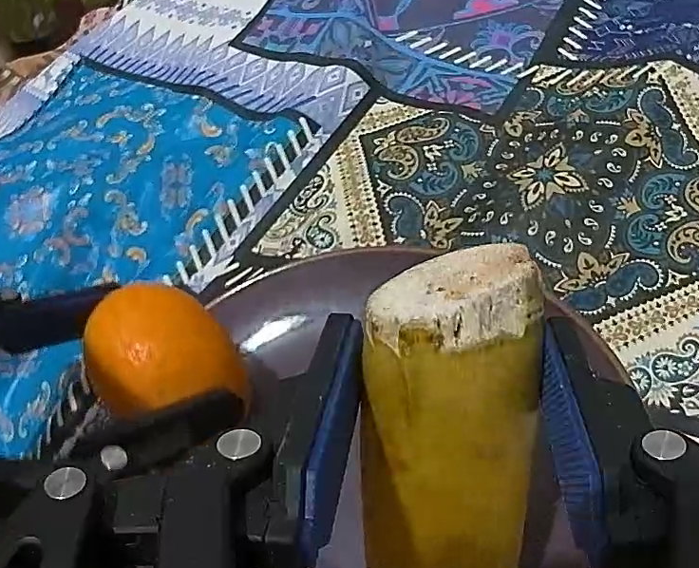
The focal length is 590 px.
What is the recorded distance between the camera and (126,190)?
1.025ft

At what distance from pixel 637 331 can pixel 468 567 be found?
0.13 metres

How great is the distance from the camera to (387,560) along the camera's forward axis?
0.11 metres

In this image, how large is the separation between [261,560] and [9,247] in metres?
0.30

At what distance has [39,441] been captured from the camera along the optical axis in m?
0.24

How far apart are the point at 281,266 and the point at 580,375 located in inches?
6.50

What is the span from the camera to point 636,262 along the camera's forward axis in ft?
0.71

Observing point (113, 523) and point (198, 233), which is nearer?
point (113, 523)

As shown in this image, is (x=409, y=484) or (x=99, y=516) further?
(x=409, y=484)

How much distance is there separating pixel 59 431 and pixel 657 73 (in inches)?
12.99

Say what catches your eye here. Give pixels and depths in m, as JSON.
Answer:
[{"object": "cut yellow fruit", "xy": [448, 474], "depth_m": 0.101}]

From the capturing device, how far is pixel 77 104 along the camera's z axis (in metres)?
0.39

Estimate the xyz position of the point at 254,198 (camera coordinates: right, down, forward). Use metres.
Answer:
(-0.049, -0.042, 0.293)

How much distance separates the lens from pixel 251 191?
0.963 ft

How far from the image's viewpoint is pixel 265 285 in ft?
0.79

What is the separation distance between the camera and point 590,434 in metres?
0.08

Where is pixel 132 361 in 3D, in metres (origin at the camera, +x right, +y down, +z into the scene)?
(-0.066, 0.025, 0.170)

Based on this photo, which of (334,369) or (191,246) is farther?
(191,246)
